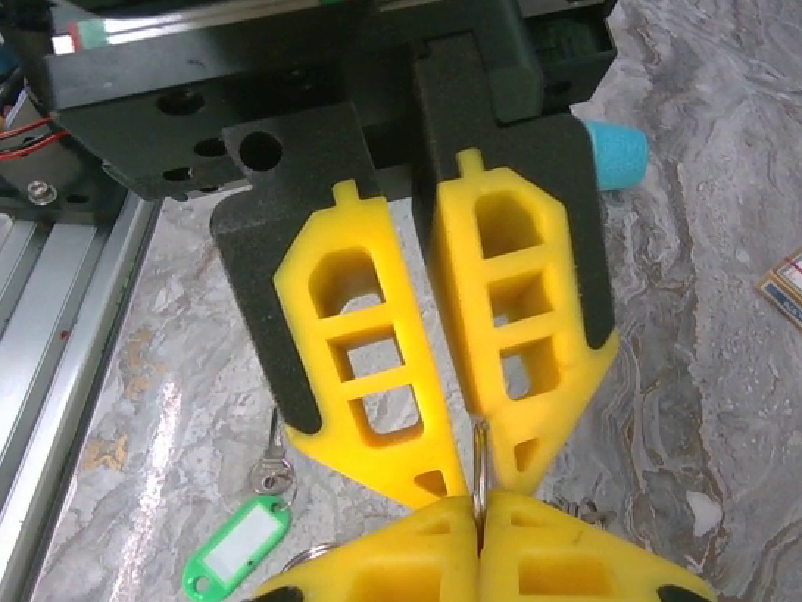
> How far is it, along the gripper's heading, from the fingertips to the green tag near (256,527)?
11.2 centimeters.
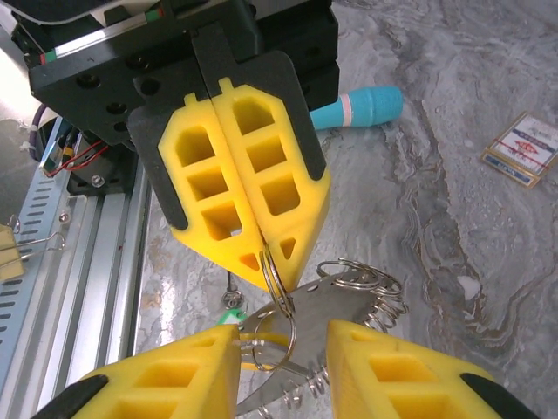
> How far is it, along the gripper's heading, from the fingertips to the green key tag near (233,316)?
15.4 centimeters.
